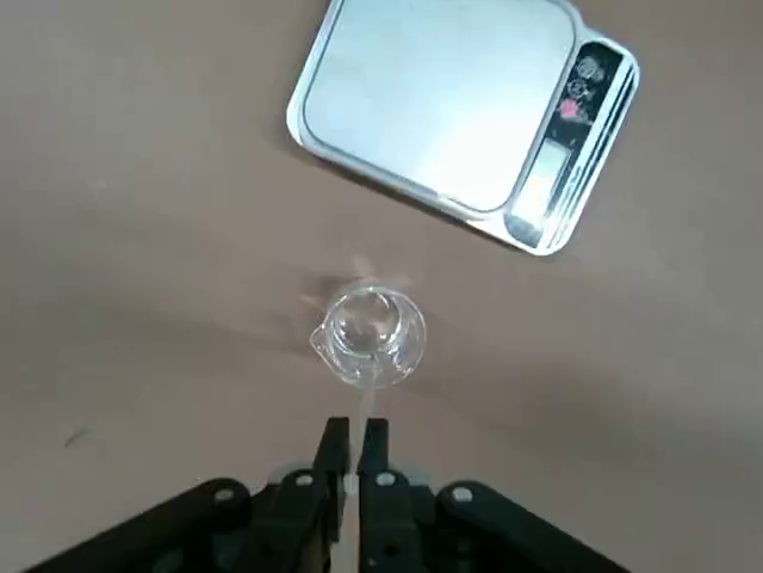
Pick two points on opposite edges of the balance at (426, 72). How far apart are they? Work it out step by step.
Actual span ≈ 20.0 cm
Endpoints: (322, 24), (606, 155)
Span in pixels = √((606 - 322)² + (155 - 24)²) = 313 px
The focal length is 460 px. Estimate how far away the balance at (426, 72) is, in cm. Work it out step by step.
Depth = focal length × actual span / span in pixels = 460 × 20.0 / 313 = 29.4 cm
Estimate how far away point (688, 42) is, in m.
0.326
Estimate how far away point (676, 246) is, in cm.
34.7
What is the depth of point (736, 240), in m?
0.352
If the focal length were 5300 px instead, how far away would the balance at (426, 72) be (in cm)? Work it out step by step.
Depth = focal length × actual span / span in pixels = 5300 × 20.0 / 313 = 338.7 cm
